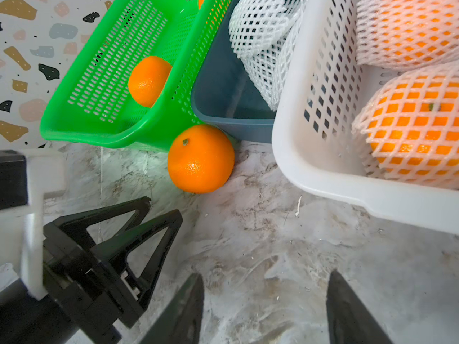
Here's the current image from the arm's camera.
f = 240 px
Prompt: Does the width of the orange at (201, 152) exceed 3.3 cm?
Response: Yes

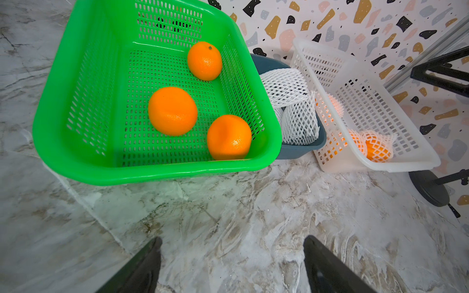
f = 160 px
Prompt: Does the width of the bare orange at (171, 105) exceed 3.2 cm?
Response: Yes

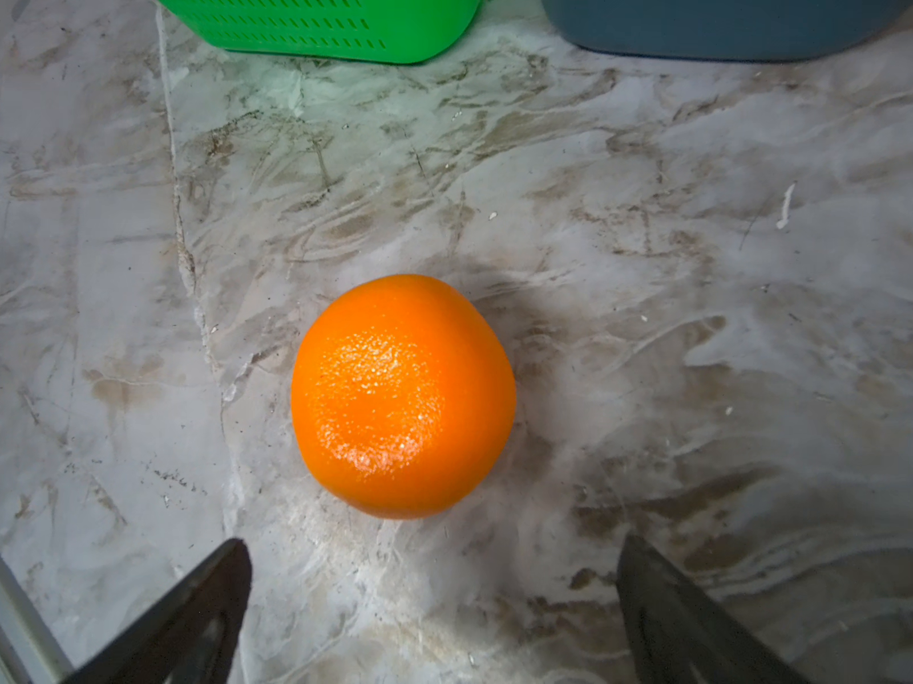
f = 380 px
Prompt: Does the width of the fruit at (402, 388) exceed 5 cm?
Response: Yes

